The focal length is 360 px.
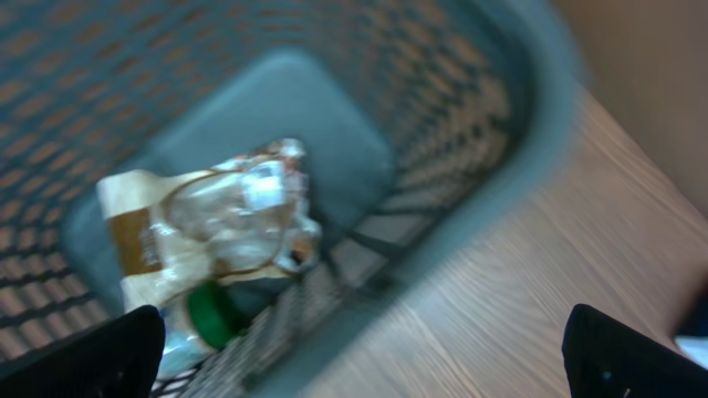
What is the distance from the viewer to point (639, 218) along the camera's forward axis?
0.47m

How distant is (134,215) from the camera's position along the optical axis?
1.246ft

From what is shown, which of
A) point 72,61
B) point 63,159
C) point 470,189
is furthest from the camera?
point 63,159

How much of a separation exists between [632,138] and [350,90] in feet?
1.29

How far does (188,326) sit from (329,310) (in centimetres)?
20.8

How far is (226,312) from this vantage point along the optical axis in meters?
0.37

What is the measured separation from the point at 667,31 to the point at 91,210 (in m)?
0.66

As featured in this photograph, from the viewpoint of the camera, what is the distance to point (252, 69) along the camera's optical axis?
1.378 feet

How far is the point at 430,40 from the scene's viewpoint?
0.24 m

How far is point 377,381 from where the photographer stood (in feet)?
1.41

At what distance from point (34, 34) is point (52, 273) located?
237 millimetres

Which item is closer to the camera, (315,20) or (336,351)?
(336,351)

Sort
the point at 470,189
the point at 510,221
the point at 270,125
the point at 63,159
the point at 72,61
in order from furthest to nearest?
the point at 510,221 > the point at 270,125 > the point at 63,159 > the point at 72,61 > the point at 470,189

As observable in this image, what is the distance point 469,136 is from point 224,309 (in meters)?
0.29

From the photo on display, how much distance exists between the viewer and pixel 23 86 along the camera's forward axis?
0.26 metres

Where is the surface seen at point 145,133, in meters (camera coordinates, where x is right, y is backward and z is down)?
(-0.228, -0.388, -0.073)

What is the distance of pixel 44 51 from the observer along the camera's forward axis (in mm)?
247

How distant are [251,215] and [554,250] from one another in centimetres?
38.0

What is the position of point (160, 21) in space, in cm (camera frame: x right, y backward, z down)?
(-16.0, -29.2, -14.7)

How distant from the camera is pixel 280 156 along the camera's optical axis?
398 mm

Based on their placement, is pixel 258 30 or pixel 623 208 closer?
pixel 258 30

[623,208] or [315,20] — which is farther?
[623,208]

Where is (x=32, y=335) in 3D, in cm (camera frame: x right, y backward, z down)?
(-26.6, -29.4, 11.2)
